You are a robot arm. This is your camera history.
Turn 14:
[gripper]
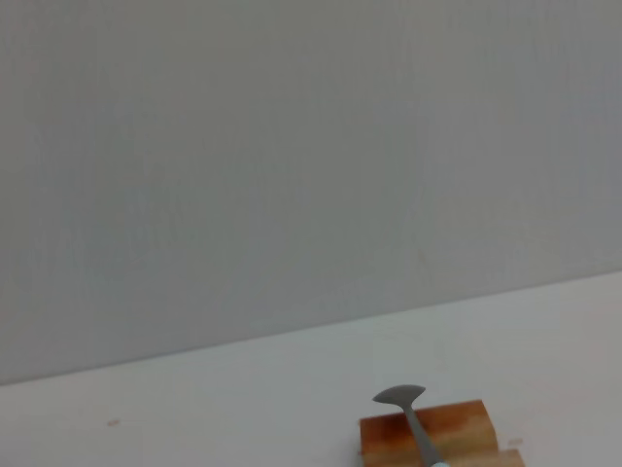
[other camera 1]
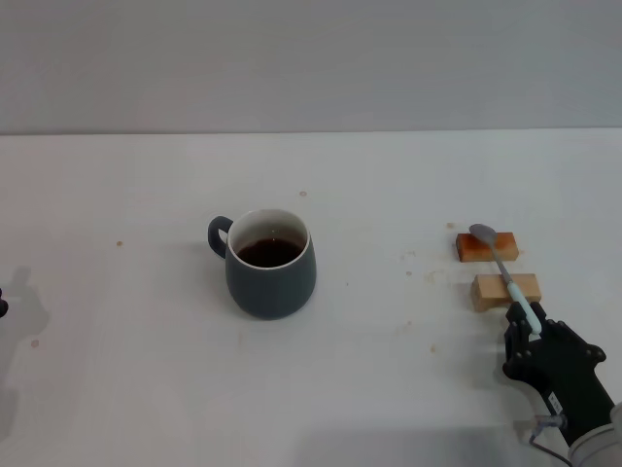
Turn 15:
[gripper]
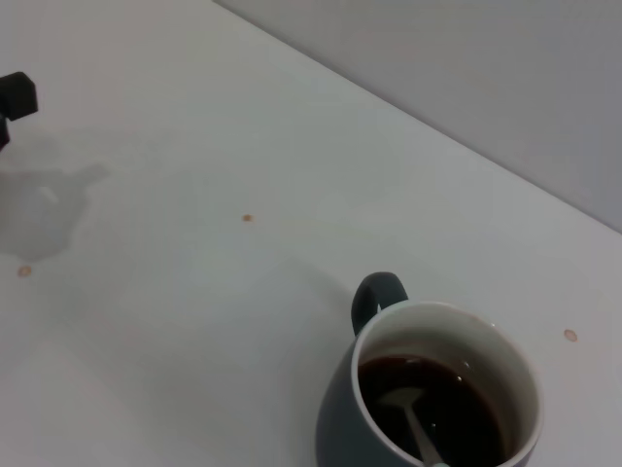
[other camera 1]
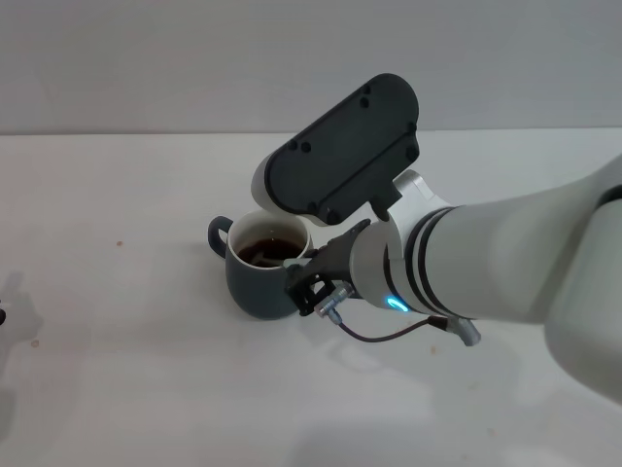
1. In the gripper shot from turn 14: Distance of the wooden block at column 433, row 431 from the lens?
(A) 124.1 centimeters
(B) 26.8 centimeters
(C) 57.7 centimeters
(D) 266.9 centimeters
(B) 26.8 centimeters
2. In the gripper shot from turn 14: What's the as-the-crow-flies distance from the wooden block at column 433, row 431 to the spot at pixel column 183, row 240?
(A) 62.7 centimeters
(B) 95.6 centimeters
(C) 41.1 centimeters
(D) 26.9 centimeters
(D) 26.9 centimeters
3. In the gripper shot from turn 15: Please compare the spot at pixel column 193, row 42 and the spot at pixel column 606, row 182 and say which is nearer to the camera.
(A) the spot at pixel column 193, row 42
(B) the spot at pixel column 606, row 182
(B) the spot at pixel column 606, row 182
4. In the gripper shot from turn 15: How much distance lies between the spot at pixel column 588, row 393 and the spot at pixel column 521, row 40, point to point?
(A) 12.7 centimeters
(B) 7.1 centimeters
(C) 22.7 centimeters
(C) 22.7 centimeters
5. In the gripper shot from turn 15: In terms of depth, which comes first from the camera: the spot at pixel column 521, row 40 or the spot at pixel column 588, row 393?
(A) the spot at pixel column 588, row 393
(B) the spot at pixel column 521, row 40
(A) the spot at pixel column 588, row 393
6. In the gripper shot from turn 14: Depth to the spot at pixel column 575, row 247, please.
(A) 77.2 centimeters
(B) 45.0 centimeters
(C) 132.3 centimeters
(B) 45.0 centimeters
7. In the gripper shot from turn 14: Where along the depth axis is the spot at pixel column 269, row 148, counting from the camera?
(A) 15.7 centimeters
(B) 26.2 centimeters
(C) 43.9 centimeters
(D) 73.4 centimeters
(C) 43.9 centimeters
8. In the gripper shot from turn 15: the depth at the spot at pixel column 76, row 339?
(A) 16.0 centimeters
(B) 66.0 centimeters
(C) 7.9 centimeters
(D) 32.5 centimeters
(D) 32.5 centimeters
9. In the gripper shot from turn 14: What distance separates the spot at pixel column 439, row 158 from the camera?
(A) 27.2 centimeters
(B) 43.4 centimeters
(B) 43.4 centimeters
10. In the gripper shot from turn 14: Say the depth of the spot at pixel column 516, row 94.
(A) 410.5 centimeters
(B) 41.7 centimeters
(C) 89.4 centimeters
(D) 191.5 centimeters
(B) 41.7 centimeters
